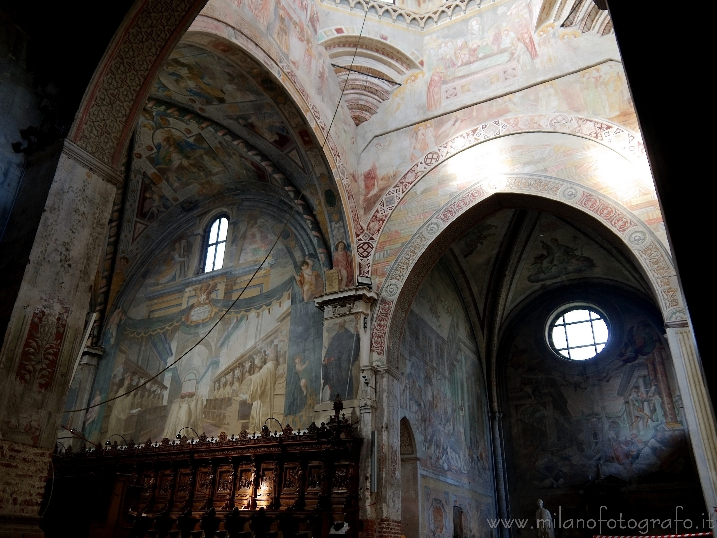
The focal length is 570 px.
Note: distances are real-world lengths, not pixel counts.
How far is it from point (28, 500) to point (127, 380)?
10.8 m

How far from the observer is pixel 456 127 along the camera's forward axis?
12.7 m

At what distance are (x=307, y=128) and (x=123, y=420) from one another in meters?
8.41

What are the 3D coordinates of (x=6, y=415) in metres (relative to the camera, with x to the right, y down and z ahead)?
(-2.67, 1.11, 4.32)

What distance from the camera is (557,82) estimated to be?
11.9 m

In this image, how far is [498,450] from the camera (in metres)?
17.5

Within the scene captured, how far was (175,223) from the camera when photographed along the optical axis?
16234 millimetres

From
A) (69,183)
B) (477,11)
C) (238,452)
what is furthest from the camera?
(477,11)

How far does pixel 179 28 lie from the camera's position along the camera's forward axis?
5930 millimetres

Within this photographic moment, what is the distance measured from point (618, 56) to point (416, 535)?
10761mm

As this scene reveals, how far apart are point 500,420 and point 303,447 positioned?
30.8 feet

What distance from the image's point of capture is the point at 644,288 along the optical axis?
1609cm

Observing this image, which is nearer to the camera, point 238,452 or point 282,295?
point 238,452

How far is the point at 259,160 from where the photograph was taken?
13211 mm

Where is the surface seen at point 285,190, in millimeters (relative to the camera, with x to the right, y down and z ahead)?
(-1718, -1853, 13445)

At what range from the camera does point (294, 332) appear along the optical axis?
13.0m

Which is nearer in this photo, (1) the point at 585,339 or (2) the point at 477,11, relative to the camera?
(2) the point at 477,11

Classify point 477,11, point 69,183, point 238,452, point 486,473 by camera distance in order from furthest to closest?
point 486,473
point 477,11
point 238,452
point 69,183

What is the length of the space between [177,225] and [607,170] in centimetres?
1130

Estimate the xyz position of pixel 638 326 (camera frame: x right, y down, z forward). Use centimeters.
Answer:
(839, 172, 1708)

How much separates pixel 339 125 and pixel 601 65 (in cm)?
562

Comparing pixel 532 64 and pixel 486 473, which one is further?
pixel 486 473

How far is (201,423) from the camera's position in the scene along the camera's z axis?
1306 centimetres
